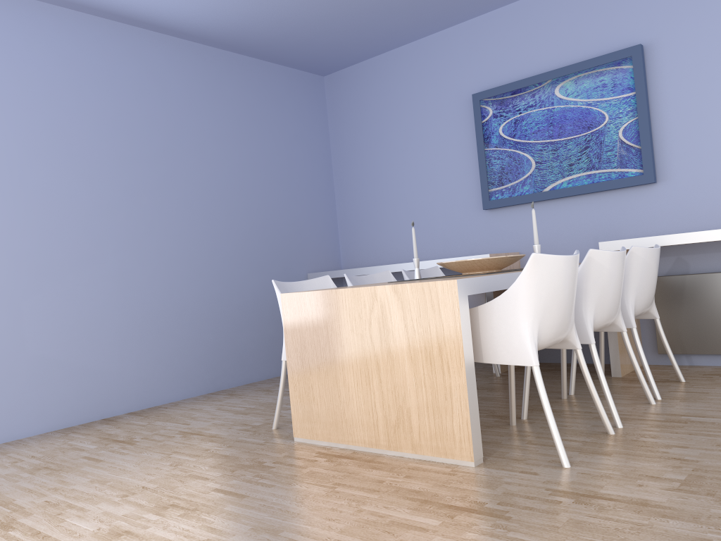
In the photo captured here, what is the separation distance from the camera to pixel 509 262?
3.37 meters

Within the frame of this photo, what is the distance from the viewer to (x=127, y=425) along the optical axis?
149 inches

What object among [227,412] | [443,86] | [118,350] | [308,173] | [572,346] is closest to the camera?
[572,346]

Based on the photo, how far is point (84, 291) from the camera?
4.03 m

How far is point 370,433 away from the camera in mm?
2710

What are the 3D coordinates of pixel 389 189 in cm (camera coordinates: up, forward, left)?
(72, 551, -25)

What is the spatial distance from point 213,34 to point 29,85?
142 cm

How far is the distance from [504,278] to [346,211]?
3.32 m

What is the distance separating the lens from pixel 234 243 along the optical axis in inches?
196

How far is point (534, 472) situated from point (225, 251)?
10.7 feet

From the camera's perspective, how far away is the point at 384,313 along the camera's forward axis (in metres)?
2.62

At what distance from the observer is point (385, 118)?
5.50 m

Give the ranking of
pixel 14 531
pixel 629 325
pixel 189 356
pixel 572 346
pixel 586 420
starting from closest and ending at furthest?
pixel 14 531 → pixel 572 346 → pixel 586 420 → pixel 629 325 → pixel 189 356

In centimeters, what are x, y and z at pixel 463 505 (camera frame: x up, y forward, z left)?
(-75, 201, -33)

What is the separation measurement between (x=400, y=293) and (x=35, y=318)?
8.12 feet

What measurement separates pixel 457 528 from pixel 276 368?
11.5 ft

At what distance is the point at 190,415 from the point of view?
3895mm

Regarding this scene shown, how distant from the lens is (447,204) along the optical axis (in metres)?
5.13

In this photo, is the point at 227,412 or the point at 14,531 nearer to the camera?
the point at 14,531

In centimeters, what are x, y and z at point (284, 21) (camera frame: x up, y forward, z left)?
(184, 462, 56)

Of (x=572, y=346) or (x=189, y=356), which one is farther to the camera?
(x=189, y=356)

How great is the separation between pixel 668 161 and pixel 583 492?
276 cm
